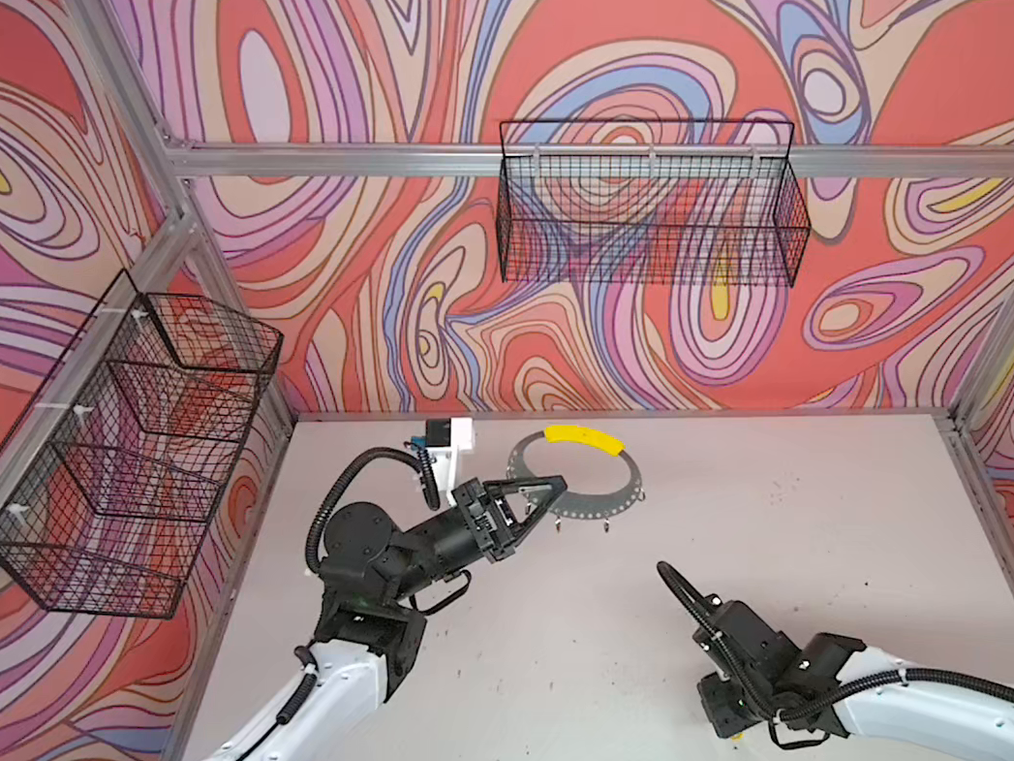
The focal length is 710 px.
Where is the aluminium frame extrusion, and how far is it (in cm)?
(173, 250), 89.8 cm
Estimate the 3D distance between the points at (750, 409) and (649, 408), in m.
0.182
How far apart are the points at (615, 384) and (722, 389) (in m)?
0.187
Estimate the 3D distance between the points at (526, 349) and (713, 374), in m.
0.323
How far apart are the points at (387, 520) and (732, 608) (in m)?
0.338
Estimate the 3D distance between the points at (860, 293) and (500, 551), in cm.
75.3
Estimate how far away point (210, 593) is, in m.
1.038
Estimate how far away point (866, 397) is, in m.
1.280
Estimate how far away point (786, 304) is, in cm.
113.4
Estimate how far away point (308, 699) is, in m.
0.526
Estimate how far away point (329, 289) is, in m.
1.089
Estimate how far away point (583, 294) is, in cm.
111.6
